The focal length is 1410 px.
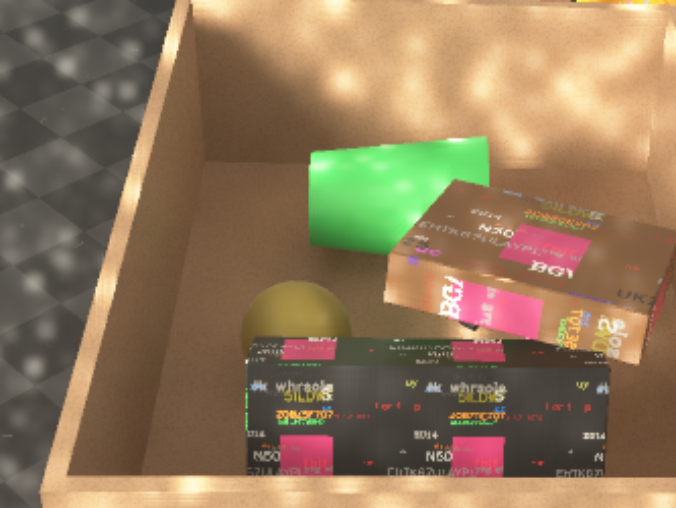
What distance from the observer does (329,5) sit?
847 mm

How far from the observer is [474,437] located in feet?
2.05

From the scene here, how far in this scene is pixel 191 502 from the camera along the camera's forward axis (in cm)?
53.9

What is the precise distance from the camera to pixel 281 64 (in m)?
0.87

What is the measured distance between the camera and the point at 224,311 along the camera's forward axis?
0.80 metres

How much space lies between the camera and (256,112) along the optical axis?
895mm

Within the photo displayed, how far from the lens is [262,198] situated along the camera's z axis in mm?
887

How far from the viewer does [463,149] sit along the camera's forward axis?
0.79 meters
